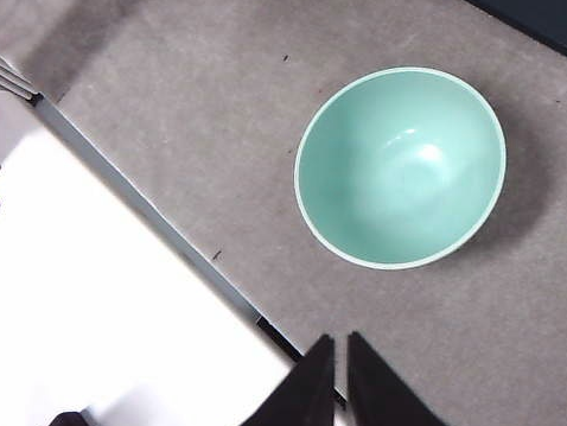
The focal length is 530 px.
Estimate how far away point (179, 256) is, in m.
0.40
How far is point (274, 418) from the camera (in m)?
0.08
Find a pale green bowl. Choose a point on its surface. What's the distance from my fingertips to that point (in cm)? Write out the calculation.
Where the fingertips would meet: pixel (342, 351), depth ≈ 12.3 cm
Pale green bowl: pixel (401, 161), depth ≈ 35.2 cm
Ahead = object depth - fingertip depth = 35.2 - 12.3 = 22.9 cm
Right of the fingertips ≈ 4.1 cm
Down from the fingertips ≈ -7.0 cm
Straight-line distance = √(ahead² + right² + down²) = √(22.9² + 4.1² + (-7.0)²) = 24.3 cm
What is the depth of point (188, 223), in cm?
39.9
